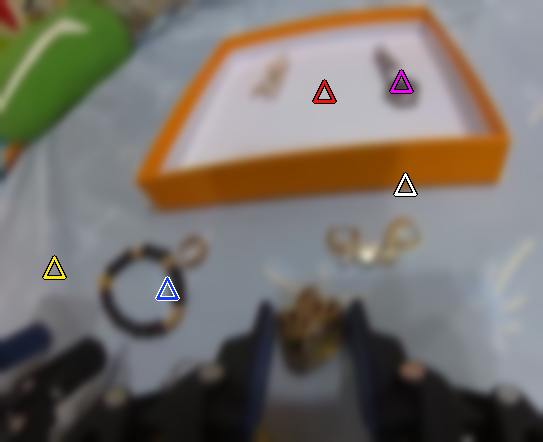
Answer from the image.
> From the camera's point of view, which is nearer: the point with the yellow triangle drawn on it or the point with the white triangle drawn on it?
The point with the white triangle drawn on it
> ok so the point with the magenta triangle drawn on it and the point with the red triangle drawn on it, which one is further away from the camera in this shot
The point with the red triangle drawn on it
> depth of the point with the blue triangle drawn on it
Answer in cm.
16.7 cm
